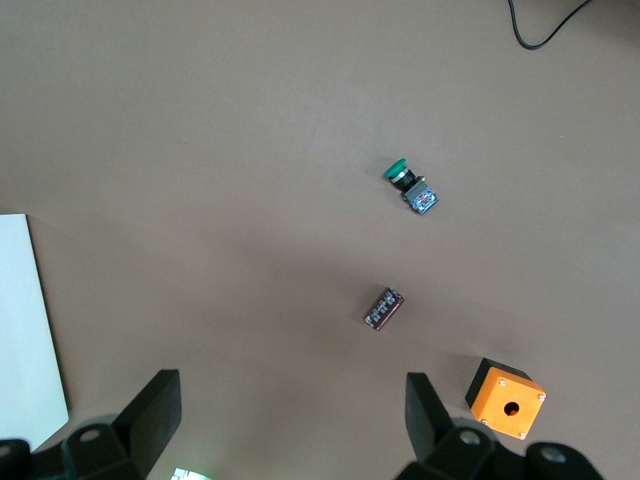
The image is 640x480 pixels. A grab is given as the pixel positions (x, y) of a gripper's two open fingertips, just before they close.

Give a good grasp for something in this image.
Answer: [[395, 199], [426, 173]]

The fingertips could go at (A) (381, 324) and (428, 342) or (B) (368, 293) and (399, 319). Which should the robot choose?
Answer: B

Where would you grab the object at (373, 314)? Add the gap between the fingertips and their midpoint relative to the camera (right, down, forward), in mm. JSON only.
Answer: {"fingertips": [[370, 298], [395, 316]], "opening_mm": 48, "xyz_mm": [92, 100, 586]}

